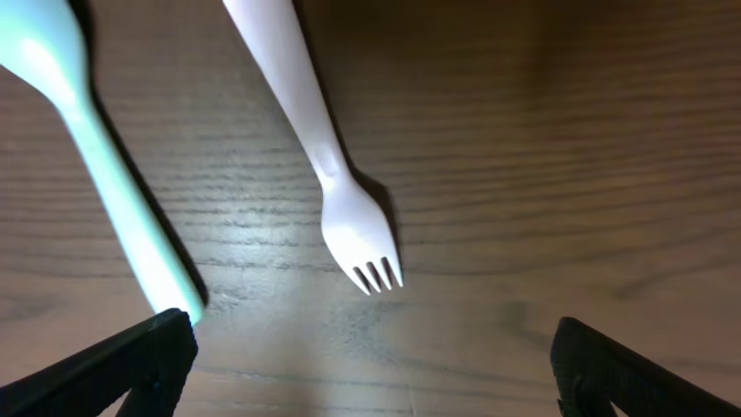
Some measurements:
Question: After rotating the image 180 degrees, would the light blue spoon located at (42, 45) be shown lower than the pale fork located at (356, 231)?
Answer: yes

Question: Would moving the pale fork located at (356, 231) rightward in the camera view bring it horizontally closer to the light blue spoon located at (42, 45)?
Answer: no

Question: Reading the image line by line, starting at the top like a page of text, which of the light blue spoon located at (42, 45) or the pale fork located at (356, 231) comes later?
Answer: the pale fork

Question: If the photo were cut vertically halfway between the pale fork located at (356, 231) and the light blue spoon located at (42, 45), would the light blue spoon located at (42, 45) be on the right or left piece?
Answer: left

